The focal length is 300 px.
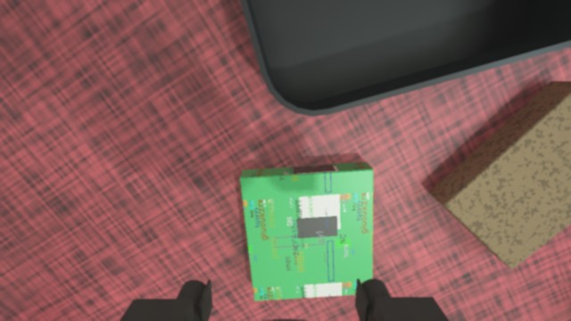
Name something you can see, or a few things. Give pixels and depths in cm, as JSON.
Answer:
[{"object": "box", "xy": [309, 229], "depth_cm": 21.8}]

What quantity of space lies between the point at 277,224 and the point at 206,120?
92 mm

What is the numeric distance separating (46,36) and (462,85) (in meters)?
0.289

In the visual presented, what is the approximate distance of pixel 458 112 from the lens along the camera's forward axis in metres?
0.216

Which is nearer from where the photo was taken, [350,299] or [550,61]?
[550,61]

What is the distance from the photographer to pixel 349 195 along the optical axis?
0.211 meters

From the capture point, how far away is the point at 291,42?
0.199 m

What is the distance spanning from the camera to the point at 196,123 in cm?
21.7

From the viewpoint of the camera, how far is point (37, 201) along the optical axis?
0.763 ft

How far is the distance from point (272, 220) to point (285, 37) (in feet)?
0.421

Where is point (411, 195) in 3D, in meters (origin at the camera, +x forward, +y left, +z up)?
(0.233, -0.099, -0.028)

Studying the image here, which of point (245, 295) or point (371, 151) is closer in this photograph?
point (371, 151)

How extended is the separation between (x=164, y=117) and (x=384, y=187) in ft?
0.571

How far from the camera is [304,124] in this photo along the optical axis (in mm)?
217

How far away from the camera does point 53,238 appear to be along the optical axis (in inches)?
9.50

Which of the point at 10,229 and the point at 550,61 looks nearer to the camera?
the point at 550,61

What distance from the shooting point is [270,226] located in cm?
21.7

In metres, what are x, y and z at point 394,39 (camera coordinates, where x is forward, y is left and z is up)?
(0.199, -0.074, 0.081)
